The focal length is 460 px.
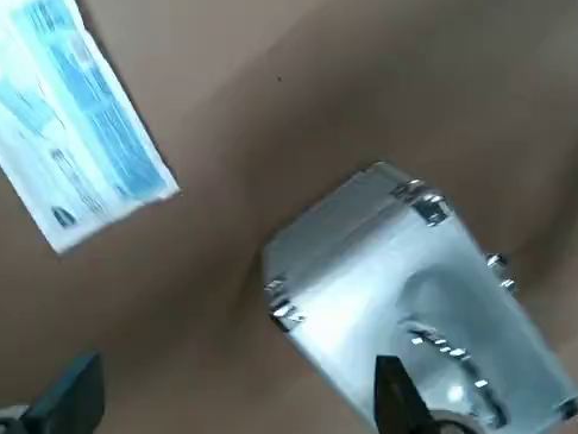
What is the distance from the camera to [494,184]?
1.667ft

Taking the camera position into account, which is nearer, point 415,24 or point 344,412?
point 415,24

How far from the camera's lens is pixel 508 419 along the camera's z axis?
1.288ft

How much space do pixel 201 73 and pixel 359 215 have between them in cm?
20.7

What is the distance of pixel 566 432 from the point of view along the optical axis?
616 mm

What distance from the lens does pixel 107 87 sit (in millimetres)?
424

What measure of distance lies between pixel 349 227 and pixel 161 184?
200mm

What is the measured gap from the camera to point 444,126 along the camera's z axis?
1.587ft

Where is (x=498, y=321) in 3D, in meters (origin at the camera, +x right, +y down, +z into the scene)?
(0.164, 0.082, 0.368)

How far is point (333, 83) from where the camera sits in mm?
458

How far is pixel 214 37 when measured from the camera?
0.434 metres

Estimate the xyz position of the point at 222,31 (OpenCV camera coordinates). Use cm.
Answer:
(-6.3, -17.7, 43.3)

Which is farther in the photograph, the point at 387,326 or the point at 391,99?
the point at 391,99

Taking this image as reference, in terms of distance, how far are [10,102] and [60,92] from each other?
0.048 meters

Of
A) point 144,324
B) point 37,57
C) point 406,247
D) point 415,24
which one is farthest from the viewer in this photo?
point 144,324

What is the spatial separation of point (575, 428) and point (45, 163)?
0.713m

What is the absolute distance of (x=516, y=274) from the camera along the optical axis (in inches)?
21.36

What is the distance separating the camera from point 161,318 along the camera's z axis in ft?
1.657

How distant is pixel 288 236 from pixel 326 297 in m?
0.122

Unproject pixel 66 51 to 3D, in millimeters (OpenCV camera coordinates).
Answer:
(-204, -152, 409)

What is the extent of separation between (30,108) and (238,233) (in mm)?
234

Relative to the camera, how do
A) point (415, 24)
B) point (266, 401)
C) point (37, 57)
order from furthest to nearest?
1. point (266, 401)
2. point (415, 24)
3. point (37, 57)

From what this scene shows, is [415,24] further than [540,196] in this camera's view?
No
